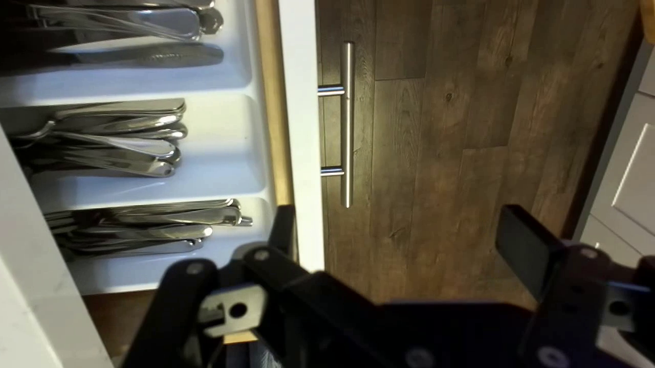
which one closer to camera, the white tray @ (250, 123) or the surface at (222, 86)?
surface at (222, 86)
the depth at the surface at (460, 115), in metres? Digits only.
1.165
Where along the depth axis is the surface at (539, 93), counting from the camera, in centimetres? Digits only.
115.6
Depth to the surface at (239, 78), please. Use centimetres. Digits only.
29.7
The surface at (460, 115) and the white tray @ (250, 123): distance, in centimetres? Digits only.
96.7
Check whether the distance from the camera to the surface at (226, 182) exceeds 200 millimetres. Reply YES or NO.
YES
